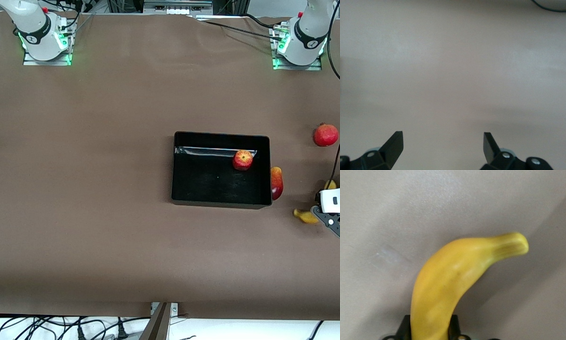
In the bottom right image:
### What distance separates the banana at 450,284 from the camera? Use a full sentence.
In this image, the depth of the banana at 450,284 is roughly 12.6 centimetres.

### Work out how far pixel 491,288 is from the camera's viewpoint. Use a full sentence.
The camera's distance to pixel 491,288 comes out to 16.8 centimetres.

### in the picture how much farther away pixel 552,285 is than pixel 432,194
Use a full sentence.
Pixel 552,285 is farther from the camera than pixel 432,194 by 2.6 centimetres.

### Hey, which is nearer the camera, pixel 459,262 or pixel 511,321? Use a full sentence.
Of pixel 459,262 and pixel 511,321, nearest the camera position is pixel 459,262.

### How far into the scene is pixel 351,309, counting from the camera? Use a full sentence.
From the look of it, pixel 351,309 is 15.8 centimetres from the camera.

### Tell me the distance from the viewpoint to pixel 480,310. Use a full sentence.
From the look of it, pixel 480,310 is 17.1 centimetres from the camera.

